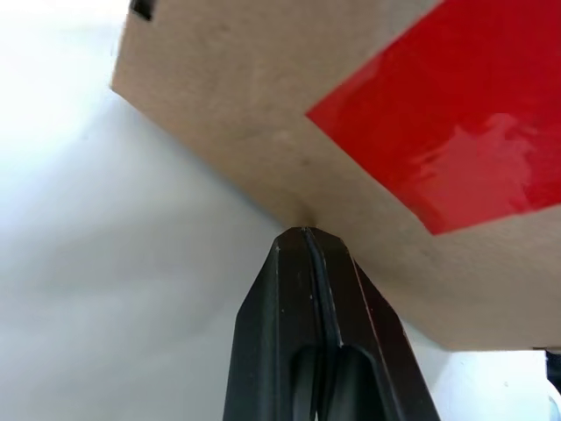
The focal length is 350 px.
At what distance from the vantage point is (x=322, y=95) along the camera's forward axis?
0.061 m

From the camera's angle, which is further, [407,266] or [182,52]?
[407,266]

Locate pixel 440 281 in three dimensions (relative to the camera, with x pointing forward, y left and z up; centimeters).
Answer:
(9.0, -4.2, -1.9)

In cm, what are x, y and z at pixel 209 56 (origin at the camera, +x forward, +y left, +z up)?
(6.2, 1.3, 2.8)

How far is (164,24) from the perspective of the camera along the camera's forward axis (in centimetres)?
6.1

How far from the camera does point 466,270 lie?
0.083 metres

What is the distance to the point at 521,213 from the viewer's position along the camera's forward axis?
0.065m

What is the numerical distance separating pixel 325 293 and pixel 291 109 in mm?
35

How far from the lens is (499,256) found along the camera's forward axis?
75 mm

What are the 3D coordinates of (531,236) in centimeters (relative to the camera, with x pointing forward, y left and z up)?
(6.7, -4.9, -0.5)

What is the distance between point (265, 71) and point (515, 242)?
60 millimetres

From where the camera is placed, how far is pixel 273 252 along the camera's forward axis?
7.2cm

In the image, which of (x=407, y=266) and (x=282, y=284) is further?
(x=407, y=266)

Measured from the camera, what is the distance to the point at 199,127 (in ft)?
0.259

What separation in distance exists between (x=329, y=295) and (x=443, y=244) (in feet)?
0.109

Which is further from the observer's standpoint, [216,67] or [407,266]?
[407,266]

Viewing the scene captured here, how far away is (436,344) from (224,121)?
11.6cm

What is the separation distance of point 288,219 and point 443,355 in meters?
0.091

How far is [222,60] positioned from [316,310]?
48 mm

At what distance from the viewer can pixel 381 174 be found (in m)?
0.070

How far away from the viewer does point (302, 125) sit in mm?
67
